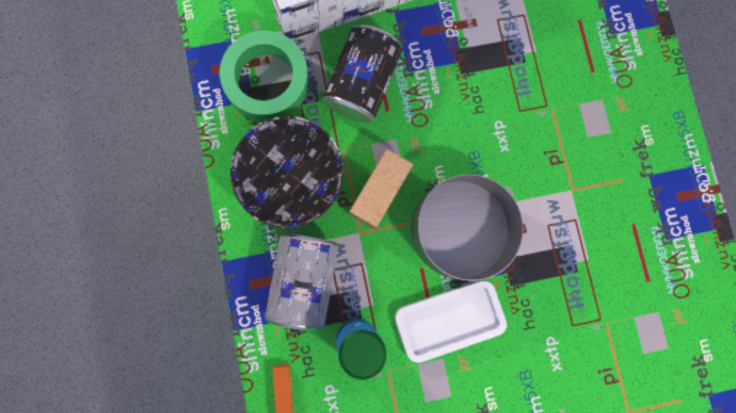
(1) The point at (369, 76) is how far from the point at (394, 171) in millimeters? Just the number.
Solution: 124
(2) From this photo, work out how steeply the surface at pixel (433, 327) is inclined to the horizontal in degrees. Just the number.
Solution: 0
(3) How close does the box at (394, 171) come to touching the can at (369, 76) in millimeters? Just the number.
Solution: 43
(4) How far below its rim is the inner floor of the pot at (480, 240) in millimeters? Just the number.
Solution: 66
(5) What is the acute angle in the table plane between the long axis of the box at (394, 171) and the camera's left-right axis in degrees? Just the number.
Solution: 59
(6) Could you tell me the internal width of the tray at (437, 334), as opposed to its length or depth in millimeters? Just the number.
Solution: 54
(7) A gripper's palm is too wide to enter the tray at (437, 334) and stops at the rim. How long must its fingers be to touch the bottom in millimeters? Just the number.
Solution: 10
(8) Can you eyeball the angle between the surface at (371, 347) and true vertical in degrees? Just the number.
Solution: 90
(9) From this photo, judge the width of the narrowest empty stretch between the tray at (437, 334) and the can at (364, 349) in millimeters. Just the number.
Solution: 28
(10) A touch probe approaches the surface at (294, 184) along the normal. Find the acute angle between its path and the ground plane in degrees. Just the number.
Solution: 90
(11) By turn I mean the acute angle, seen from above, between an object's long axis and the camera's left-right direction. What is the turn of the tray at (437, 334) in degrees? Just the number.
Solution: 18
